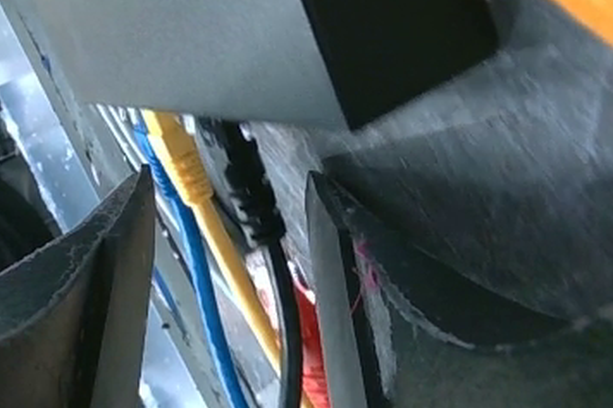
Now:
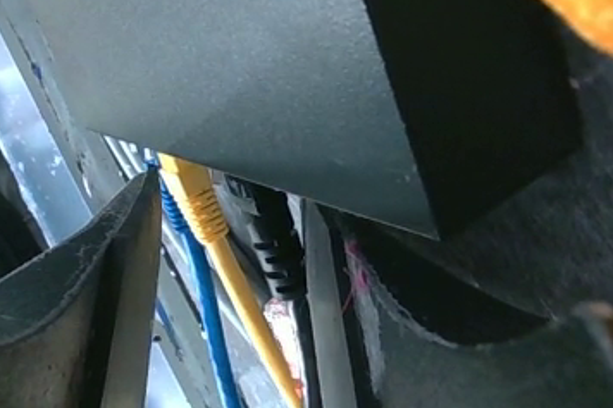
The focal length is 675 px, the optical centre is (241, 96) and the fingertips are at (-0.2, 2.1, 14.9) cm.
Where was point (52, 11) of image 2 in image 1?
out of view
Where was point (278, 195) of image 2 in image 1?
[249, 144]
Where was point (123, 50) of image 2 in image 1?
[96, 10]
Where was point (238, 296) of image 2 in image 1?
[225, 261]
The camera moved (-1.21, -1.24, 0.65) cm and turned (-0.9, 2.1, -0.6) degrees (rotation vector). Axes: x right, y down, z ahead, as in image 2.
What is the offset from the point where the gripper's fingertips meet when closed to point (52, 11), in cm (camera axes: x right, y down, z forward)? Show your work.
Same point in image 1: out of view, so can't triangulate
Depth ≈ 18.4 cm
Right of the camera = (x - centre x) · depth / focal length = (52 - 241) · 18.4 / 675 = -5.2 cm
Down from the camera = (y - centre y) · depth / focal length = (11 - 96) · 18.4 / 675 = -2.3 cm
From the fingertips = (right, down, depth) - fingertips = (-5.2, -2.3, 18.4) - (-0.2, 2.1, 14.9) = (-5.0, -4.4, 3.5) cm
Between the fingers? no
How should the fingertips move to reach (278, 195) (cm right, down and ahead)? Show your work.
Same point in image 1: (249, 144)
Lens distortion: small
With the camera's turn undone = (249, 144) rotated by (0.9, -2.1, 0.6) degrees = (224, 133)
Shift in y = 133 - 195 = -62 px
Pixels from centre = 133 - 96 = 37 px
Depth = (focal length · move down - pixels from centre · move ahead) / shift = (675 · (-1.24) - 37 · 0.65) / (-62) = (-837 - 24.05) / (-62) = -861.05 / (-62) = 13.9 cm
Right of the camera = (x - centre x) · depth / focal length = (278 - 241) · 13.9 / 675 = 0.8 cm
Down from the camera = (y - centre y) · depth / focal length = (195 - 96) · 13.9 / 675 = 2.0 cm
From the fingertips = (right, down, depth) - fingertips = (0.8, 2.0, 13.9) - (-0.2, 2.1, 14.9) = (1.0, -0.1, -1.0) cm
Between the fingers? yes
